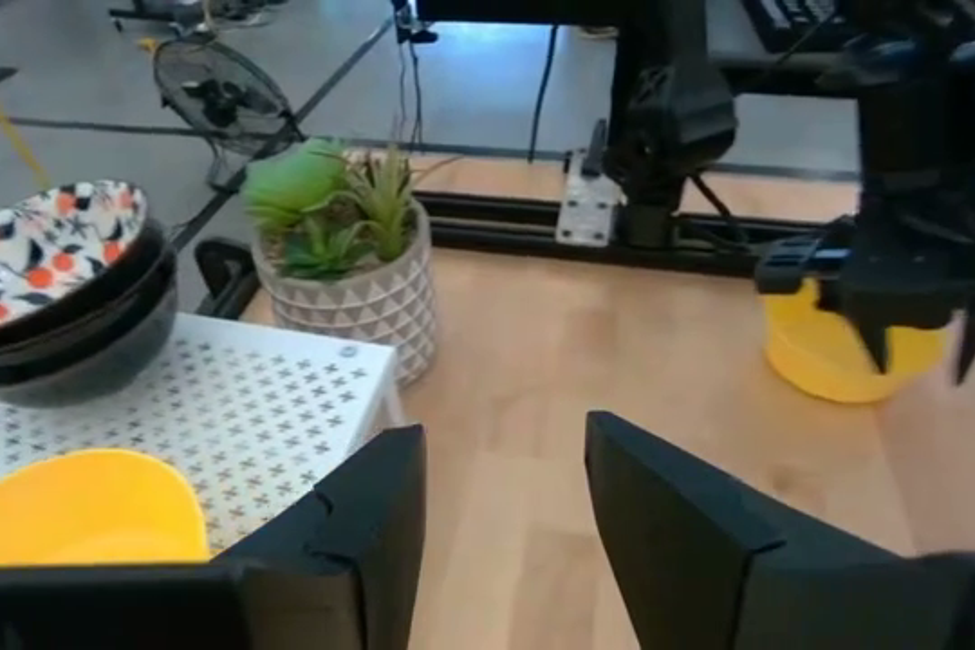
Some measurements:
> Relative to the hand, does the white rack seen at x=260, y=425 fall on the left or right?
Left.
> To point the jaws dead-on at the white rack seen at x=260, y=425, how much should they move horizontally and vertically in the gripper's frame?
Left 4.1 inches; down 3.5 inches.
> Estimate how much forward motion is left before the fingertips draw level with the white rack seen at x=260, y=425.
6.5 inches.
